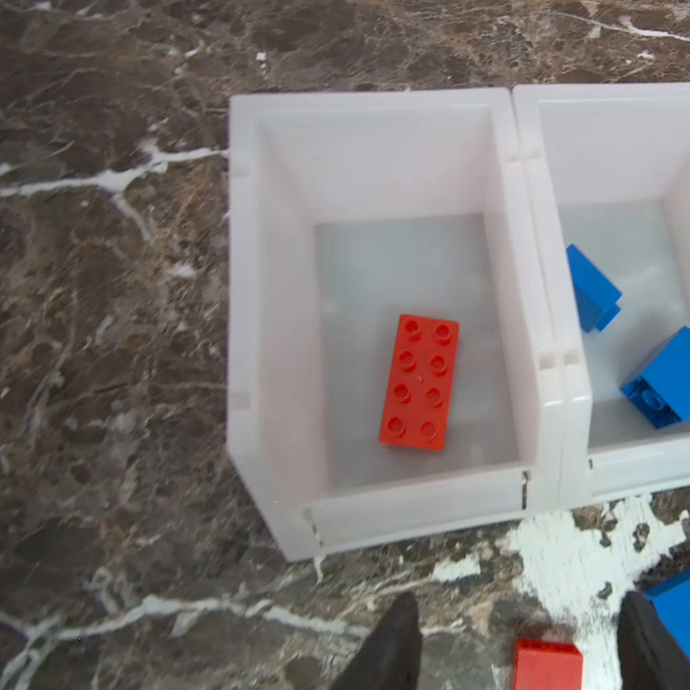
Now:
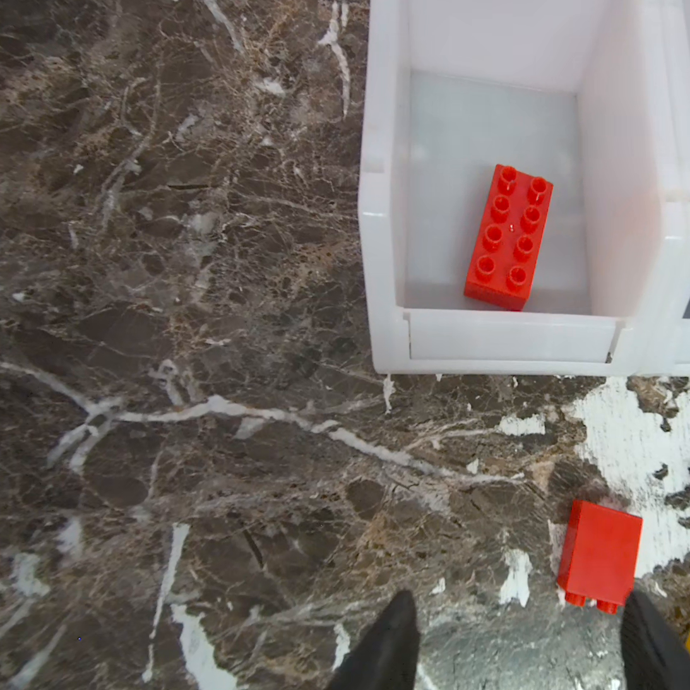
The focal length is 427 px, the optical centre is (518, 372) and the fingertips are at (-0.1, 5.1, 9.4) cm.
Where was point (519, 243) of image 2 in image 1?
[426, 394]
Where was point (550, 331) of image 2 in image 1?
[457, 493]
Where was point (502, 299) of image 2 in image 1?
[420, 449]
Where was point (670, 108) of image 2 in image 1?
[539, 266]
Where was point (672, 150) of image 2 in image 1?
[544, 312]
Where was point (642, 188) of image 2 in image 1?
[524, 348]
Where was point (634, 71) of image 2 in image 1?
[505, 226]
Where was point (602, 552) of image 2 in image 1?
out of view
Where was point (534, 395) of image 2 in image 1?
[466, 534]
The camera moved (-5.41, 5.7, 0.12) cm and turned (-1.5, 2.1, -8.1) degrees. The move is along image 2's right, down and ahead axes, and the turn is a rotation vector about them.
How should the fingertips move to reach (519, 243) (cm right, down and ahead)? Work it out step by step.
Match in image 1: (426, 394)
Lens distortion: small, but non-square pixels can throw off triangulation
Estimated depth: about 20.9 cm
Right of the camera: about 0.1 cm
Down from the camera: about -5.9 cm
Offset = (right, down, depth) - fingertips = (0.1, -5.9, 20.9) - (-0.1, 5.1, 9.4) = (0.2, -11.0, 11.5) cm
Between the fingers? no
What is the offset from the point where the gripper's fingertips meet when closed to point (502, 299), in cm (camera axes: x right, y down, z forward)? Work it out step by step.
Match in image 1: (420, 449)
Lens distortion: small, but non-square pixels can throw off triangulation
Estimated depth: about 21.4 cm
Right of the camera: about -0.8 cm
Down from the camera: about -3.4 cm
Offset = (right, down, depth) - fingertips = (-0.8, -3.4, 21.4) - (-0.1, 5.1, 9.4) = (-0.7, -8.5, 12.0) cm
Between the fingers? no
